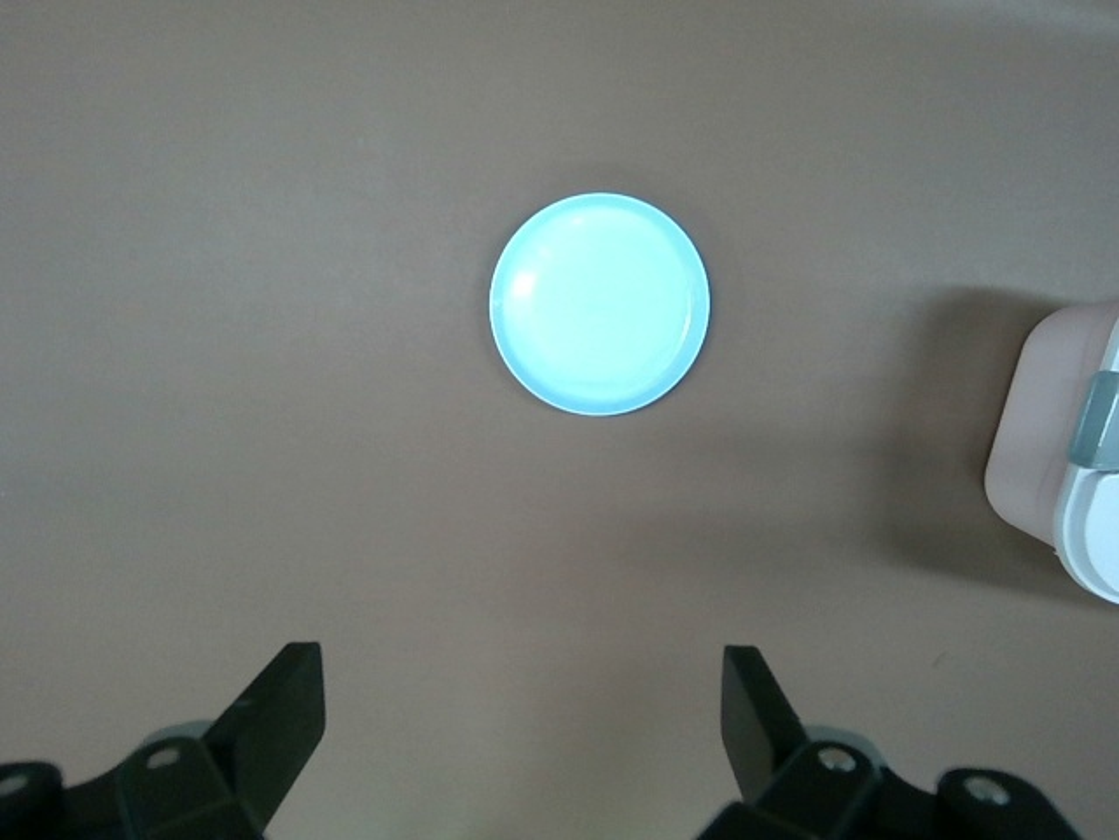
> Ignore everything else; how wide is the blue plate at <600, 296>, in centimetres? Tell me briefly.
Maybe 18.6 centimetres.
